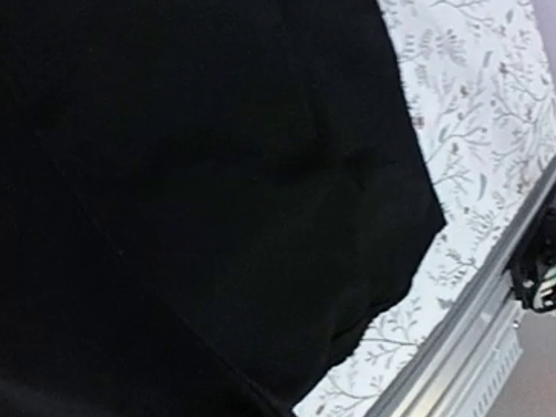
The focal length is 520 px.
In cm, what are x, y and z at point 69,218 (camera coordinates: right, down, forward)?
(-8.8, 0.5, 21.0)

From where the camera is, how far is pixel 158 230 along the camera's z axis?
24.3 centimetres

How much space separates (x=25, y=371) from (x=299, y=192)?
17.3 centimetres

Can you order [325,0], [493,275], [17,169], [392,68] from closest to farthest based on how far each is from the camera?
[17,169] < [325,0] < [392,68] < [493,275]

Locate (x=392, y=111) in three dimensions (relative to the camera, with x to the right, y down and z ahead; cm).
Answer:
(8.2, -7.0, 36.3)

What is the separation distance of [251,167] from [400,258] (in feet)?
0.484

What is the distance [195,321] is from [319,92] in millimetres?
155

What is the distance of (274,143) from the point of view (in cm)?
28.9

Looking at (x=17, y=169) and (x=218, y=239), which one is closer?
(x=17, y=169)

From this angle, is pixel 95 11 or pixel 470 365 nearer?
pixel 95 11

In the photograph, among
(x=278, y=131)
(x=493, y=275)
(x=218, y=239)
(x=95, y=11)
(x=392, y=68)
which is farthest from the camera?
(x=493, y=275)

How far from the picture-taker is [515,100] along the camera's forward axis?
1.702ft

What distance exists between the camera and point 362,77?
0.343 m

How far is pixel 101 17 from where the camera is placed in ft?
0.733

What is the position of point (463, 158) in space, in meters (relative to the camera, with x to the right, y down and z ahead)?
(0.164, -0.044, 0.443)

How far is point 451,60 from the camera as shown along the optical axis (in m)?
0.430

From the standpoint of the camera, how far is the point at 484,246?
1.546 feet

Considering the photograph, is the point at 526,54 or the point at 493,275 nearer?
the point at 493,275

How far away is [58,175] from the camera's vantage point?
0.214m

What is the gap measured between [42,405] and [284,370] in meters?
0.142

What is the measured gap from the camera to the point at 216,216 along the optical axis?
0.860 ft

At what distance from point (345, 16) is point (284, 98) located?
0.086 meters

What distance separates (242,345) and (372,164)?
0.149 metres
